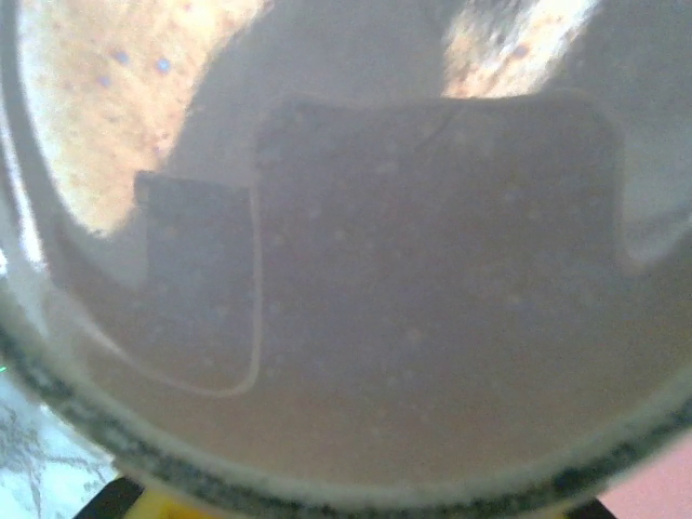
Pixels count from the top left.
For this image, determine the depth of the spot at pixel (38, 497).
16.2cm
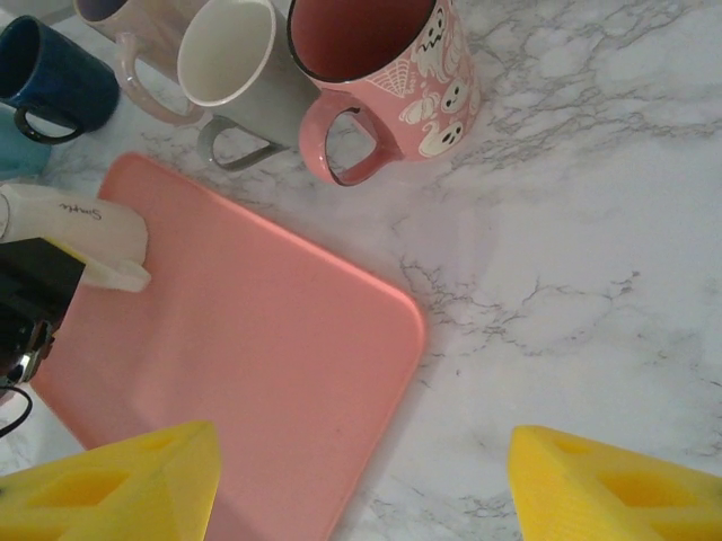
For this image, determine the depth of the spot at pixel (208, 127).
29.7cm
